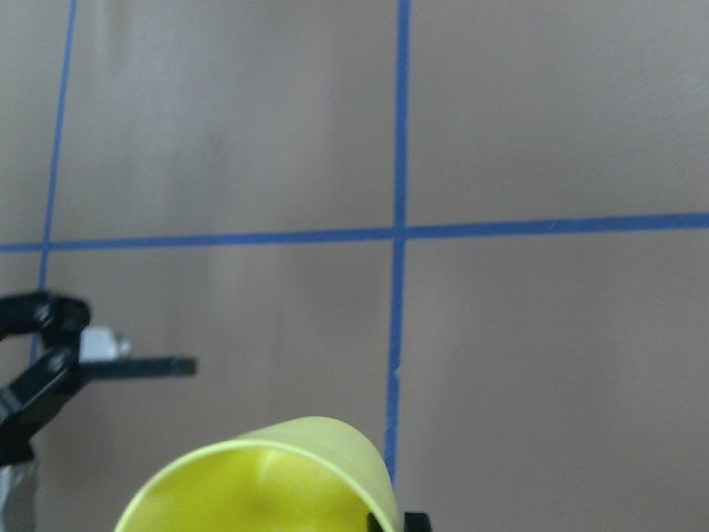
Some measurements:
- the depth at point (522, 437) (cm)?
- 34.7 cm.
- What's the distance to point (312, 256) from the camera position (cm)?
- 42.4 cm.
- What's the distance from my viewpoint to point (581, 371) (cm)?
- 34.0 cm.
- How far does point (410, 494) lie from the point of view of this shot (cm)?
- 36.8 cm.
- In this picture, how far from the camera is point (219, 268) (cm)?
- 45.7 cm.
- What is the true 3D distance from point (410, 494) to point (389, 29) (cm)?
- 36.8 cm.
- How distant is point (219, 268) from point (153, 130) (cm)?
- 16.7 cm.
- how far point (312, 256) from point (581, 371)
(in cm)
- 21.8 cm.
